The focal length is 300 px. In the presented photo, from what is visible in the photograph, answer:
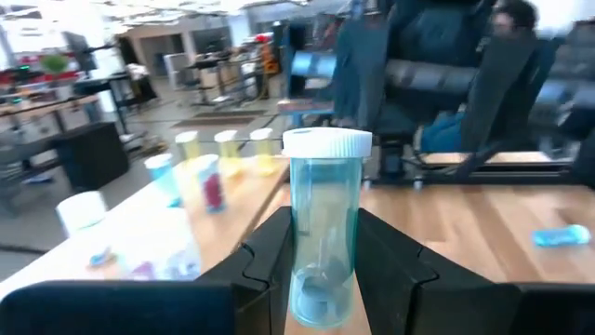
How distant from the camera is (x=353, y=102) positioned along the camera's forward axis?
0.183 metres

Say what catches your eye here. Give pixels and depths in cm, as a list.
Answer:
- teal bottle (324, 223): 9.3 cm

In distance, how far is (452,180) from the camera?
63.4cm

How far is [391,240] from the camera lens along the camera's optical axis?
78mm

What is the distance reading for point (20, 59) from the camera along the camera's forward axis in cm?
322.8

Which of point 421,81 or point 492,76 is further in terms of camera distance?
point 421,81

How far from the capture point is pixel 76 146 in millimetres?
2719

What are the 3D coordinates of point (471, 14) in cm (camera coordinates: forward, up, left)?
(16.8, 8.8, -9.7)

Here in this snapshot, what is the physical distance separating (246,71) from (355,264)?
19.141ft

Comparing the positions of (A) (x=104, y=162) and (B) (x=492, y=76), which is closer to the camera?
(B) (x=492, y=76)

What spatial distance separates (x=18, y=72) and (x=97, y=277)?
158.28 inches

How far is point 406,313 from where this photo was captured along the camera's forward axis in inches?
2.52

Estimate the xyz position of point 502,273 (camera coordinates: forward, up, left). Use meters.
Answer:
(0.401, -0.139, -0.273)

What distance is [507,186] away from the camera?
60.3 centimetres

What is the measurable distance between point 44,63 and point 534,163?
4.215m

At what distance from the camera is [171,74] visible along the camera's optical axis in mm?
5576

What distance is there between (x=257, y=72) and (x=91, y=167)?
3446 millimetres
